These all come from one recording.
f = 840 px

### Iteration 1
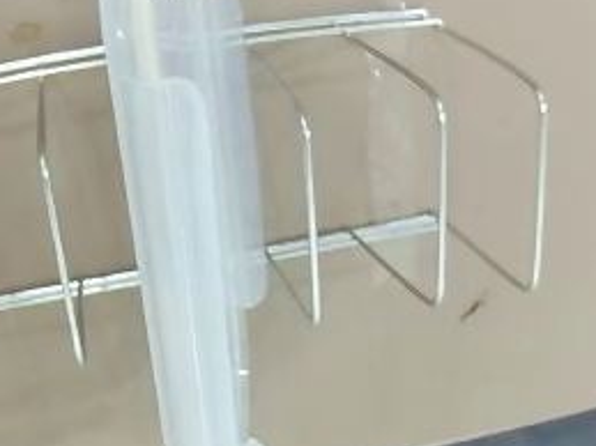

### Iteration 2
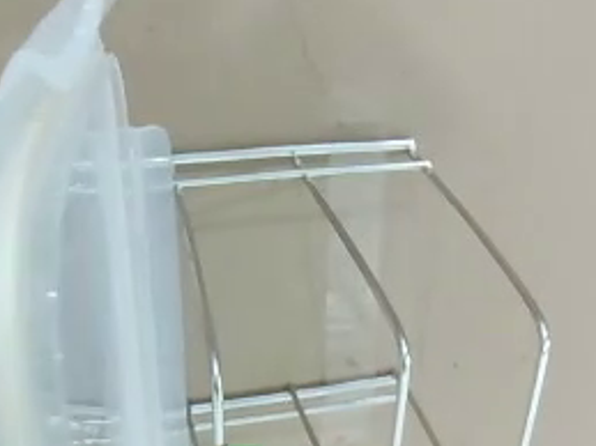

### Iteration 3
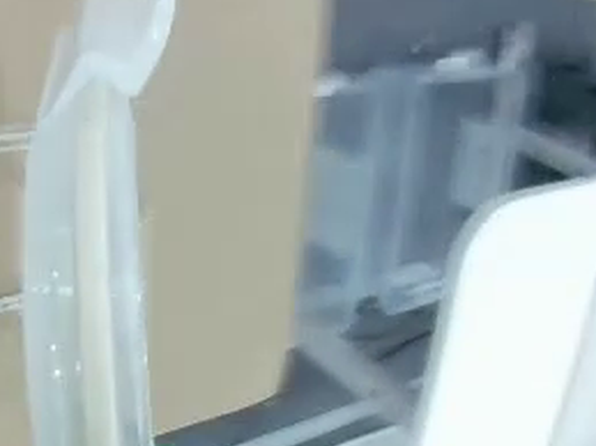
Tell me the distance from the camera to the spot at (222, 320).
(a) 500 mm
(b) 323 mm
(a) 500 mm
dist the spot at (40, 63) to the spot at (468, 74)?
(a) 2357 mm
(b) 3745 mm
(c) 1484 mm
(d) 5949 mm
(c) 1484 mm
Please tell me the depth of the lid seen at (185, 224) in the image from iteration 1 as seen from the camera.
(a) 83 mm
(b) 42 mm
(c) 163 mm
(c) 163 mm
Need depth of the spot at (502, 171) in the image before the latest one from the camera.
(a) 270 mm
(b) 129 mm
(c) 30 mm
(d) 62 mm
(a) 270 mm
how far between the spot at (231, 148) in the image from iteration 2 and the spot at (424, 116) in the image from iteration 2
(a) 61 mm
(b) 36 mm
(a) 61 mm
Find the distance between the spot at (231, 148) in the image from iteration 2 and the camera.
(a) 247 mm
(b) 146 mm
(a) 247 mm
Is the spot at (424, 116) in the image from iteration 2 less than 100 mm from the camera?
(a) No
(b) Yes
(a) No
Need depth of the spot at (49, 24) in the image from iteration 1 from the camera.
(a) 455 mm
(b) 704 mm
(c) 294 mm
(c) 294 mm
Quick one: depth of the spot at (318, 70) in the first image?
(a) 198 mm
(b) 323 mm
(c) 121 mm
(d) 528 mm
(b) 323 mm
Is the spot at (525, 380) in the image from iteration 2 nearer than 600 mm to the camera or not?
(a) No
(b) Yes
(b) Yes
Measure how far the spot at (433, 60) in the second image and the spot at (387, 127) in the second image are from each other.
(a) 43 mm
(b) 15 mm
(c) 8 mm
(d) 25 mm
(d) 25 mm
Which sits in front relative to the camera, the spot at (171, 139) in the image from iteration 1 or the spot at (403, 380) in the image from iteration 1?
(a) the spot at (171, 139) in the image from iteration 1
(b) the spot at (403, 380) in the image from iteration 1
(a) the spot at (171, 139) in the image from iteration 1
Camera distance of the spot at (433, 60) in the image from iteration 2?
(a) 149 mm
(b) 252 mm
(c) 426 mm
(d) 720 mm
(b) 252 mm
